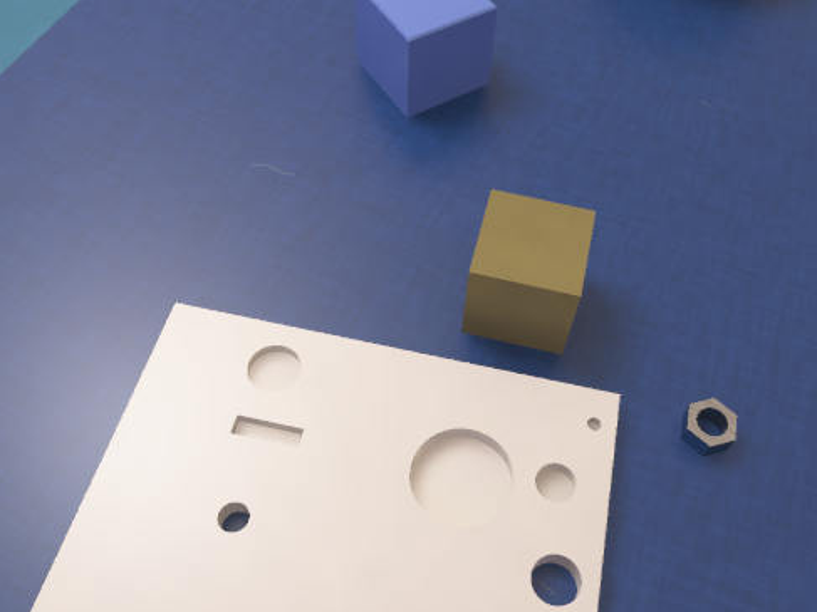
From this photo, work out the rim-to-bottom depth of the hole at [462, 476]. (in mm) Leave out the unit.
8
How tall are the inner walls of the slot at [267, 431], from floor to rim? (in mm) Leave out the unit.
5
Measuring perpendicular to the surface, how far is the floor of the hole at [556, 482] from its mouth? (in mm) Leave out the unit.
7
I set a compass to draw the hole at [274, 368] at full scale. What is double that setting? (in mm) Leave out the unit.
21
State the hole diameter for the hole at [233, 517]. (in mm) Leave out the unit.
11
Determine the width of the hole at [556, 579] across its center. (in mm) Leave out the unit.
18
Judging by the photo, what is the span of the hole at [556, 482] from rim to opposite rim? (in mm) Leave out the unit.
16
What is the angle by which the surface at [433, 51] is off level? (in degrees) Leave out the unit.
90
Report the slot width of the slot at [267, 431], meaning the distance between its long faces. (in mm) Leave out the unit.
8
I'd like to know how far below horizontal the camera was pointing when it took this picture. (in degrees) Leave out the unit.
56
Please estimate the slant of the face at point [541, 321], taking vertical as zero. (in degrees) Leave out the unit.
0
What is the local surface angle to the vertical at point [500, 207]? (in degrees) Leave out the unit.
90
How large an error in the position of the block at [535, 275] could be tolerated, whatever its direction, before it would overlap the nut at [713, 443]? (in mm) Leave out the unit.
56
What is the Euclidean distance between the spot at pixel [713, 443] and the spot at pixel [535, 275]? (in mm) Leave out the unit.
96
